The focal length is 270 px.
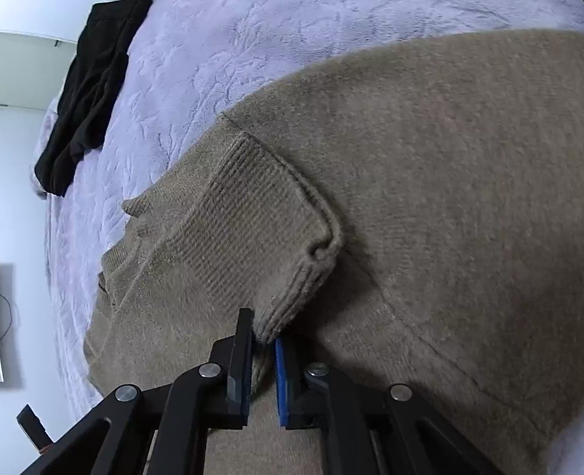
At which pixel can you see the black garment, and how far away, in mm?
(90, 97), 358 mm

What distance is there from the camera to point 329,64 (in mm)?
107

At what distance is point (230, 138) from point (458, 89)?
109mm

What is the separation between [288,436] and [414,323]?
0.079 m

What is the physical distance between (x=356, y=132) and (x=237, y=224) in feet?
0.217

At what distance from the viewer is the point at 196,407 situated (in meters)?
0.058

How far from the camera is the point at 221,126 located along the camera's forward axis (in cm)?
13.5

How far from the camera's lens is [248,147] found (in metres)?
0.121

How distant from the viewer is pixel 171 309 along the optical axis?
6.09 inches

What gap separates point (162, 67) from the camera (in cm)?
20.7

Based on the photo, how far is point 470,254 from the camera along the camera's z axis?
0.250 ft

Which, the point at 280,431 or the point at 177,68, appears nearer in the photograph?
the point at 280,431

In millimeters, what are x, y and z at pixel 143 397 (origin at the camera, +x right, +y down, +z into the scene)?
(-43, 48, 62)

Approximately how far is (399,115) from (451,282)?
6.3 centimetres

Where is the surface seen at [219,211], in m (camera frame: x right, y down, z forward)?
(-0.035, -0.013, 0.128)

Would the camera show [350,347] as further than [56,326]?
No

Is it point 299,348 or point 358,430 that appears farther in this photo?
point 299,348

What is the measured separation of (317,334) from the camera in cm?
10.3
